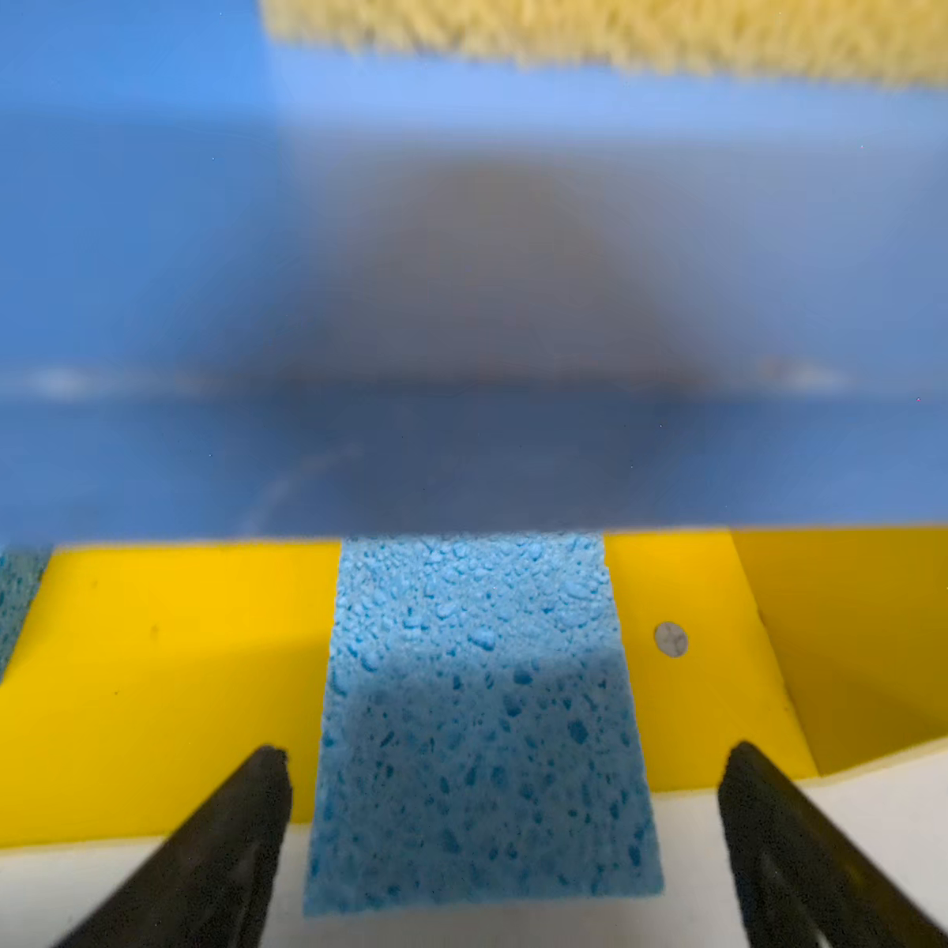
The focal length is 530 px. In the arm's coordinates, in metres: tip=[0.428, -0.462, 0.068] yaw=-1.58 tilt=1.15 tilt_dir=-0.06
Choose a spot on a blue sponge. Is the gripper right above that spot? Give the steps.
Blue sponge: at (479, 795)
Spot straight below the gripper: (480, 801)
Error right in the picture ≈ 0.000 m
Error up in the picture ≈ 0.001 m
Picture right, in the arm's axes = (cos(yaw), sin(yaw)) = (cos(-1.58), sin(-1.58)) = (-0.009, -1.000)
Picture up, in the arm's axes = (-sin(yaw), cos(yaw)) = (1.000, -0.009)
Move = error right × picture right + error up × picture up = 0.000 × (-0.009, -1.000) + 0.001 × (1.000, -0.009) = (0.001, 0.000) m
New position = tip + move = (0.428, -0.462) + (0.001, 0.000) = (0.429, -0.462) m
Length of the move = √(0.001² + 0.000²) = 0.001 m
Lined up (within 0.02 m)? 0.001 < 0.02, so yes
